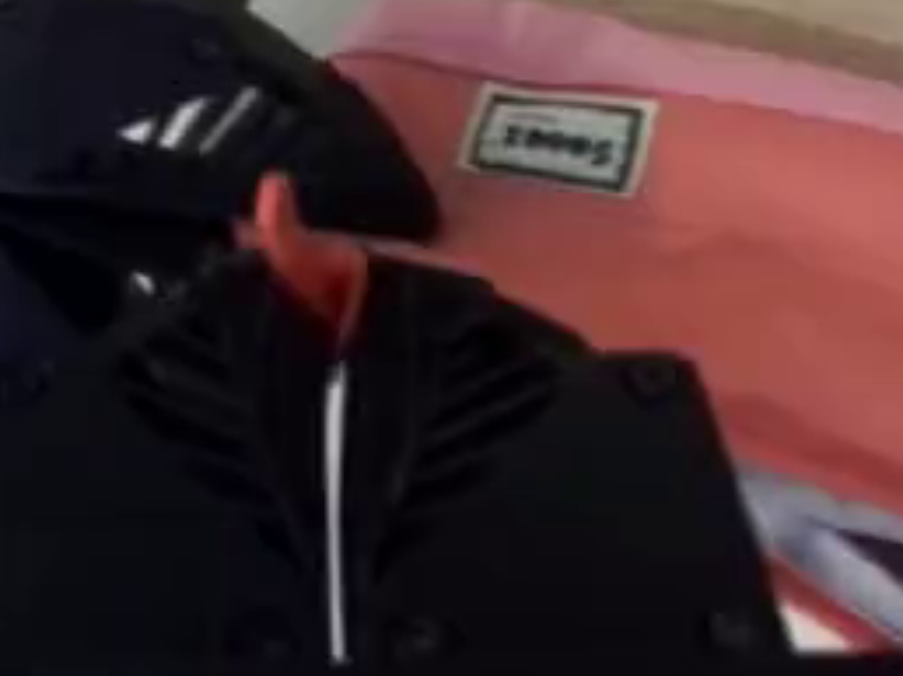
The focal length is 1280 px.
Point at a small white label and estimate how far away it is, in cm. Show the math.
Position in the image: (565, 138)
Endpoints: (473, 125), (646, 149)
Size in the image = √((646 - 473)² + (149 - 125)²) = 175 px
Actual size ≈ 3.4 cm
Depth = focal length × actual size / size in the image = 1280 × 3.4 / 175 = 24.9 cm
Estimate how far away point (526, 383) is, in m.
0.145
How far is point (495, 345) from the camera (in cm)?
15.3
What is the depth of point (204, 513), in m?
0.127
